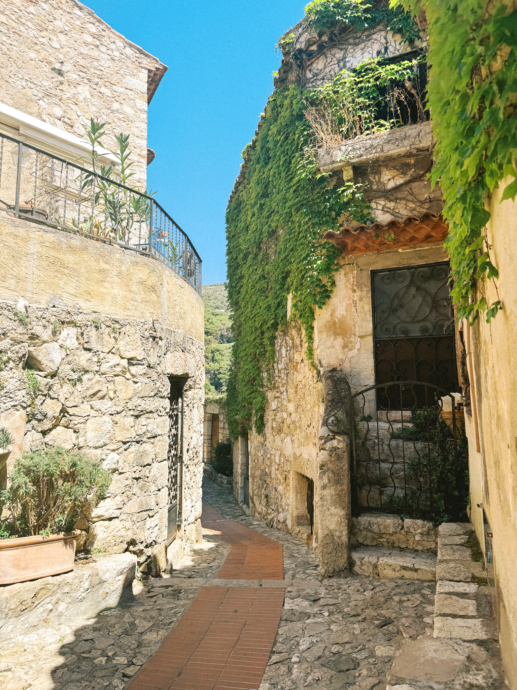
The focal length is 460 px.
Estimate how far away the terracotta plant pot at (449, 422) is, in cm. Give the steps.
Edges: (440, 415), (464, 415)
True size ≈ 26.2 cm
Size in pixels = 464 − 440 = 24 px
Depth = focal length × true size ÷ size in pixels = 460 × 26.2 ÷ 24 = 502.2 cm
